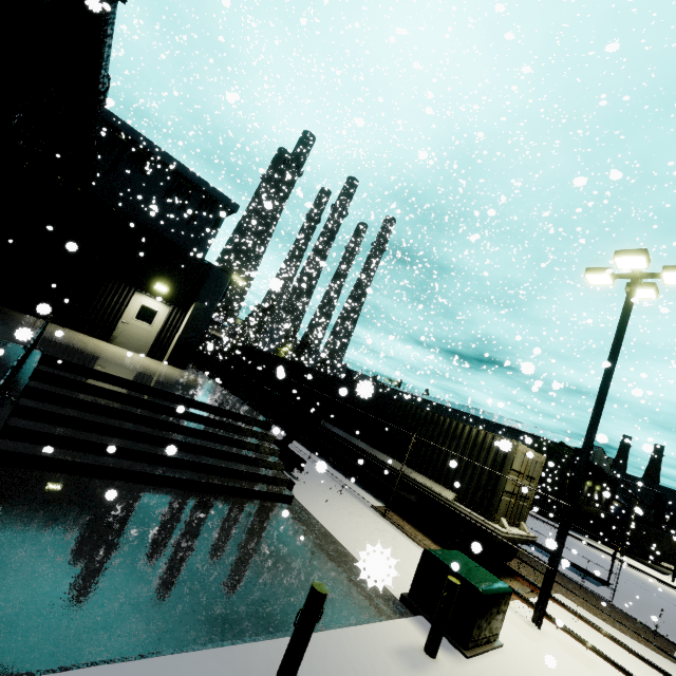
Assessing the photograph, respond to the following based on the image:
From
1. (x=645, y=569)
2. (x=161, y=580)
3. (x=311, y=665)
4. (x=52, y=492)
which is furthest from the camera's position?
(x=645, y=569)

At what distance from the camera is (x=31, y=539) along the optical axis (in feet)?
14.4

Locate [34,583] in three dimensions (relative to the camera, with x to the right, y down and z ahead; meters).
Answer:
(-3.41, 2.76, 3.80)

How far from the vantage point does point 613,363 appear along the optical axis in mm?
9320

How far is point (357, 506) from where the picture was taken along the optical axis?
12.2 meters

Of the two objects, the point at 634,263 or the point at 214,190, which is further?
the point at 214,190

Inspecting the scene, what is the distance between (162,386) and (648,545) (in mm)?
49492

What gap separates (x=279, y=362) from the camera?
2386 centimetres

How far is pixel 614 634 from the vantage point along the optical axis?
9.95 m

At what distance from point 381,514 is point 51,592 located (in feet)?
34.0

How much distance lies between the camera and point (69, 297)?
13102 millimetres

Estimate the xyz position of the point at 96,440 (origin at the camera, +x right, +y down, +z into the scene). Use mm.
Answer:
(-4937, 2107, 6914)

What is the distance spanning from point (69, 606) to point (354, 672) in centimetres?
353

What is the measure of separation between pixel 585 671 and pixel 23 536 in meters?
10.6

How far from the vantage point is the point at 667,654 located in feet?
33.0

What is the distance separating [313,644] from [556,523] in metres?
41.1

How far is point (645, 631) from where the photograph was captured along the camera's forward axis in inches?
450

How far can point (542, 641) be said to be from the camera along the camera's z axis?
24.7 ft

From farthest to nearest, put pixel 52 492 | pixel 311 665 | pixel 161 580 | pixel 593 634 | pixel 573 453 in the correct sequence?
pixel 573 453 > pixel 593 634 > pixel 52 492 > pixel 161 580 > pixel 311 665

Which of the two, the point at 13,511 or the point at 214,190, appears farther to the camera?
the point at 214,190

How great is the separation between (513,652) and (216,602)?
19.6ft

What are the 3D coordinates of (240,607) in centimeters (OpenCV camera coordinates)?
(-138, 380, 476)

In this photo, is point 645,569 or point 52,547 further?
point 645,569
